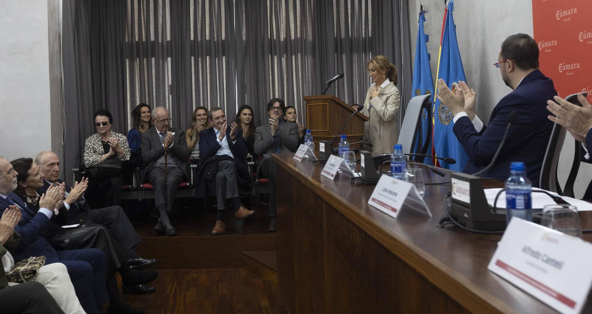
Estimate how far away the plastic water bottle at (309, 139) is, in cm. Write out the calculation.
Edge pixels: (307, 129), (313, 153)
Physical span: about 17.3 cm
Apparent span = sqrt((313 - 307)^2 + (153 - 129)^2) = 25 px
Focal length: about 500 px
Distance = focal length * physical span / apparent span = 500 * 17.3 / 25 = 346.0 cm
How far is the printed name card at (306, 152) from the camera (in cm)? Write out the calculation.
Edge pixels: (293, 158), (316, 158)
Physical span: about 13.6 cm
Apparent span = 316 - 293 = 23 px
Distance = focal length * physical span / apparent span = 500 * 13.6 / 23 = 295.7 cm
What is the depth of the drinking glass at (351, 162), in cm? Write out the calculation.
Edge pixels: (350, 150), (352, 171)
Physical span: about 9.3 cm
Apparent span = sqrt((352 - 350)^2 + (171 - 150)^2) = 21 px
Distance = focal length * physical span / apparent span = 500 * 9.3 / 21 = 221.4 cm
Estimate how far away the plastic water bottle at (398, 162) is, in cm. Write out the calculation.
Edge pixels: (398, 144), (398, 179)
Physical span: about 10.5 cm
Apparent span = 179 - 144 = 35 px
Distance = focal length * physical span / apparent span = 500 * 10.5 / 35 = 150.0 cm
